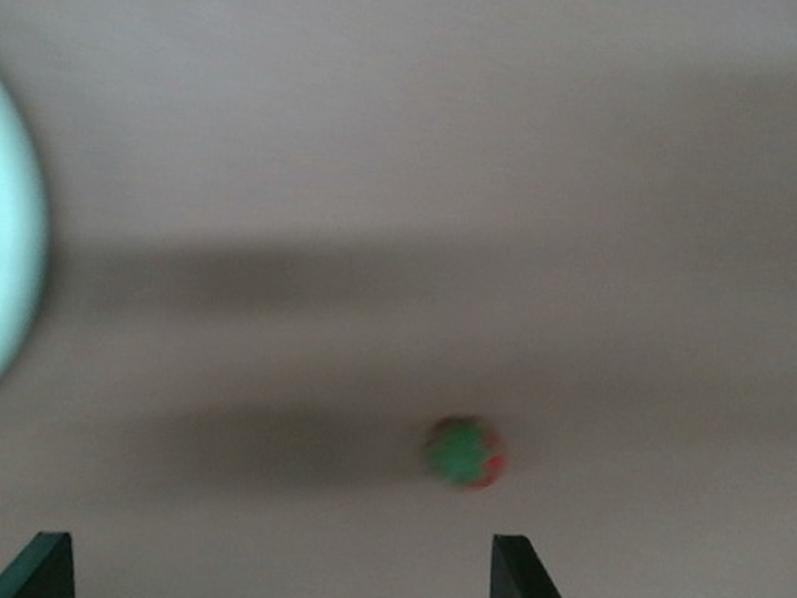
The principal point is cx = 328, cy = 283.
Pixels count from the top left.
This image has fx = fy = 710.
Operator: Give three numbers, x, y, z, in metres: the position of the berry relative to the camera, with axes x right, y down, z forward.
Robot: [0.061, 0.074, 0.309]
